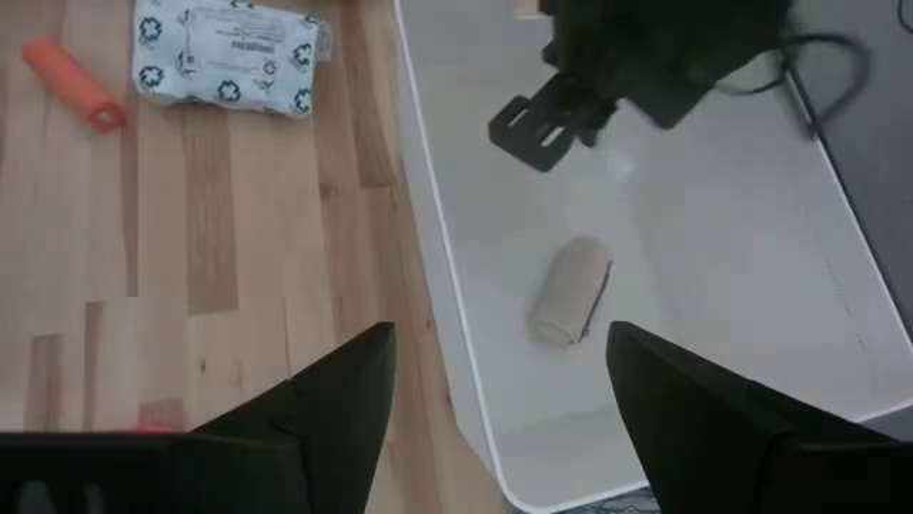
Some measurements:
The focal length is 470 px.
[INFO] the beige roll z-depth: 0.483 m
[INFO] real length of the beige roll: 0.122 m
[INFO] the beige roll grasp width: 0.057 m
